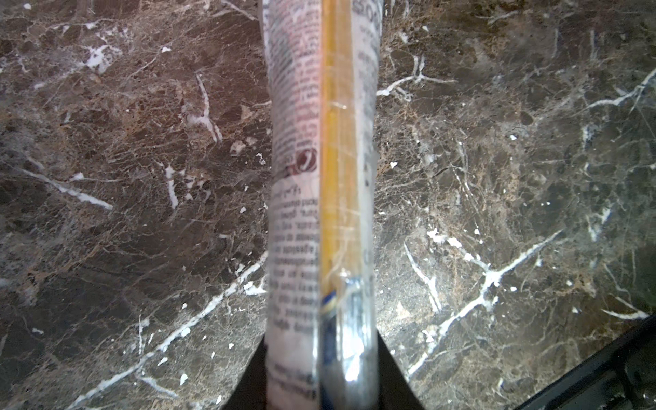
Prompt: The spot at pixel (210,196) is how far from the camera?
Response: 22.2 cm

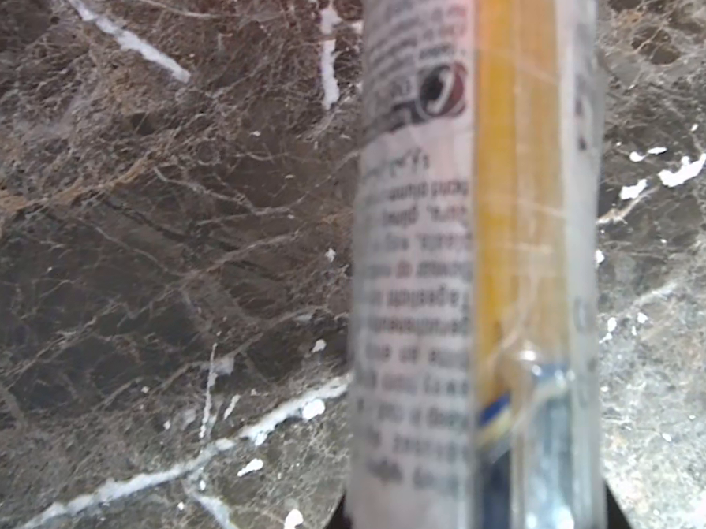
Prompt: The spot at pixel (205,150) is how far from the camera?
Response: 21.4 cm

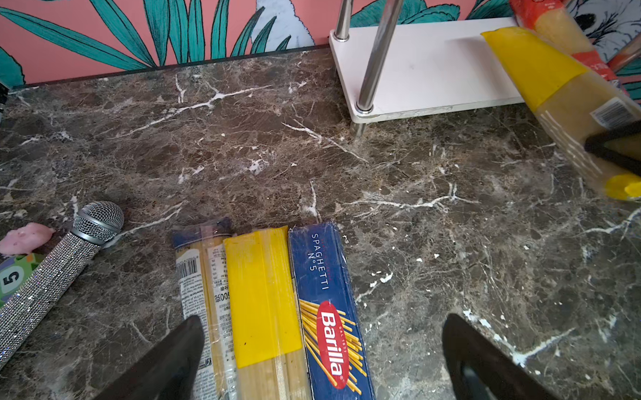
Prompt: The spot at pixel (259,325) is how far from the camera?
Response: 29.0 cm

